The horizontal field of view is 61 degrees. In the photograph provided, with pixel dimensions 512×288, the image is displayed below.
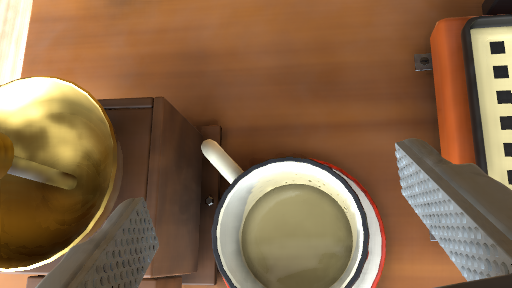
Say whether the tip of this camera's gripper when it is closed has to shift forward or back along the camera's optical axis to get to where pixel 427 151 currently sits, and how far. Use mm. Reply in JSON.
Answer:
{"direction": "back", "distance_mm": 28}

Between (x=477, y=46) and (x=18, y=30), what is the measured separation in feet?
4.98

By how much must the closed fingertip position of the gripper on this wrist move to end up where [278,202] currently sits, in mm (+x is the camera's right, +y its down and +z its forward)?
(11, 23, 150)

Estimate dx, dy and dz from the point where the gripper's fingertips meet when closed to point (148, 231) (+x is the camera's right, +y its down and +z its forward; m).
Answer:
(-0.052, 0.015, -0.002)

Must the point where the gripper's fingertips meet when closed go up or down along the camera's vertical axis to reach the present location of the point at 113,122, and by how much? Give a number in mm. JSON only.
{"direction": "up", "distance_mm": 37}

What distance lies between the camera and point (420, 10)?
1.322ft

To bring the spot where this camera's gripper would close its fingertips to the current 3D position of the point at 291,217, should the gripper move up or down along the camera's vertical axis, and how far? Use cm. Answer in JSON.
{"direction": "down", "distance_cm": 3.4}

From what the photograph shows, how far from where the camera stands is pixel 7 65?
1432 mm

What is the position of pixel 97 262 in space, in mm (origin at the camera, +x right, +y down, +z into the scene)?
(-50, 37, 137)

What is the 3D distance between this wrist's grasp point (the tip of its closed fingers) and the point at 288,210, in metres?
0.15

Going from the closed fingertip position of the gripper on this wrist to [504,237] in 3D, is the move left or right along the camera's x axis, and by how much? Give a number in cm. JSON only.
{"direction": "right", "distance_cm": 4.9}

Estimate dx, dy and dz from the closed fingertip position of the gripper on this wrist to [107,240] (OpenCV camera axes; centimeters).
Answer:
(-5.8, 1.1, -3.5)

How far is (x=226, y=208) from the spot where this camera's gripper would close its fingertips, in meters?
0.09

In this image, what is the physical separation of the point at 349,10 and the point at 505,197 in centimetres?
33.4

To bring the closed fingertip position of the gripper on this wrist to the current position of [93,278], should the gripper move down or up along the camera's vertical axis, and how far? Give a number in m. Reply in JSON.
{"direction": "down", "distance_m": 0.019}

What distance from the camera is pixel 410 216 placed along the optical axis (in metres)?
0.36

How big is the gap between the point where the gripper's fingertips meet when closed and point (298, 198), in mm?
152

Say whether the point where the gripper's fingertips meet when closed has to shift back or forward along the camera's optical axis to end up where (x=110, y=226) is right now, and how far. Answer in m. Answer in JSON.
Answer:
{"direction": "back", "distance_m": 0.024}

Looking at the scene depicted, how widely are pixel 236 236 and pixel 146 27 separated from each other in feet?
0.81

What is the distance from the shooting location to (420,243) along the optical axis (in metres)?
0.35
